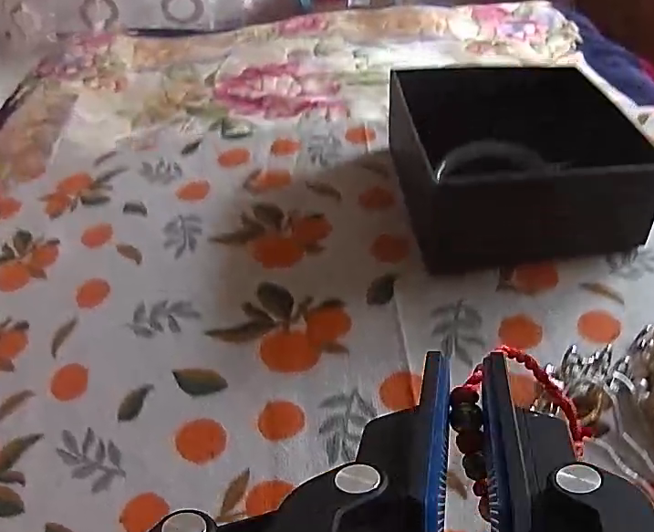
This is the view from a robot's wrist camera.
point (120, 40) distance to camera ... 128.4 centimetres
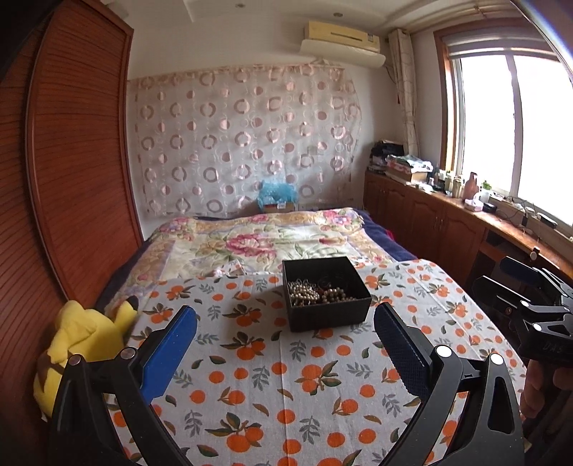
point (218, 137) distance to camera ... 182.8 centimetres
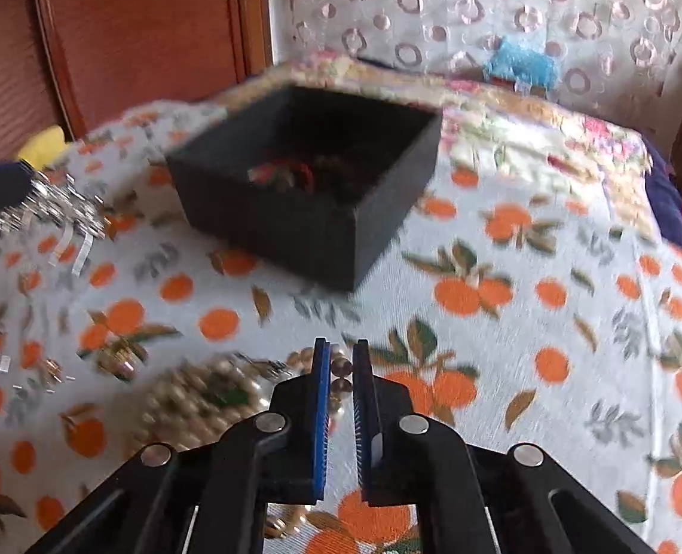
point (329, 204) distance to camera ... 15.3 centimetres
